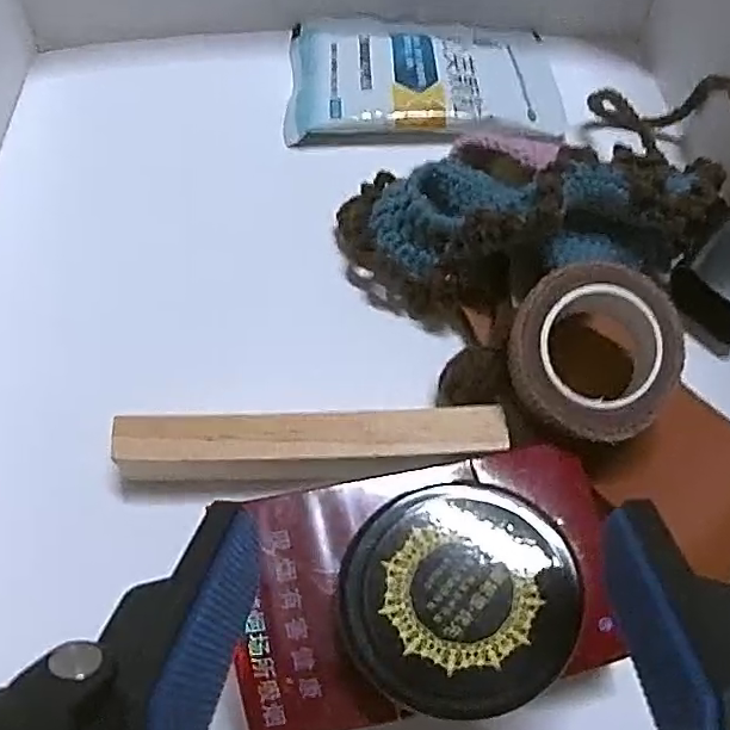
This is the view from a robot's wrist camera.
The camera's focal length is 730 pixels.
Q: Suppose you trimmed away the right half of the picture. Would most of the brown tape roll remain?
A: No
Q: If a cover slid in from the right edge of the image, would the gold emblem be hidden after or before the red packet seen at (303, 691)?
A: Before
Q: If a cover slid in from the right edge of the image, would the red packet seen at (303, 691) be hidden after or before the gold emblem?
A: After
